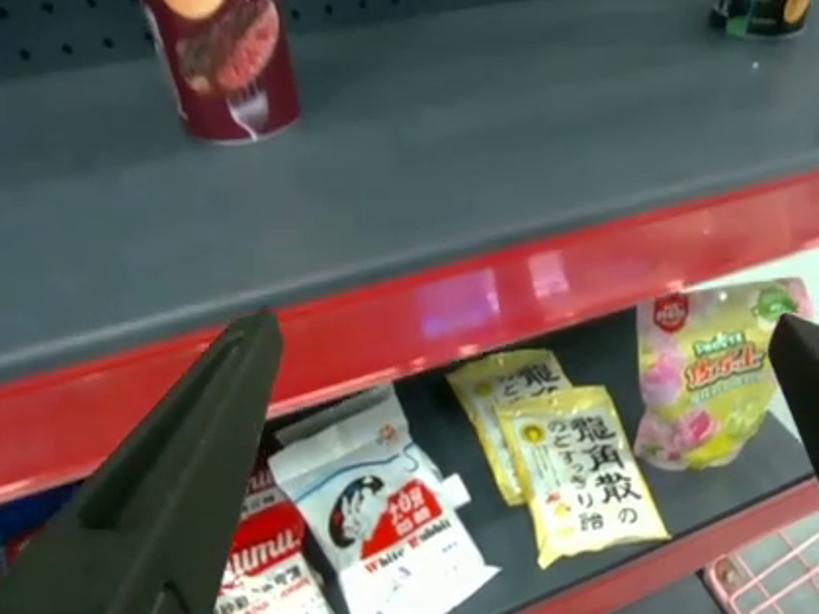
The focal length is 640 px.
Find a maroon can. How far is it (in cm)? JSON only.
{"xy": [223, 69], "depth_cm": 31.0}
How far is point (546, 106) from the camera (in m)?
0.363
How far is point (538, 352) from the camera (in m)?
0.771
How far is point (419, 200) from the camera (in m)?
0.294
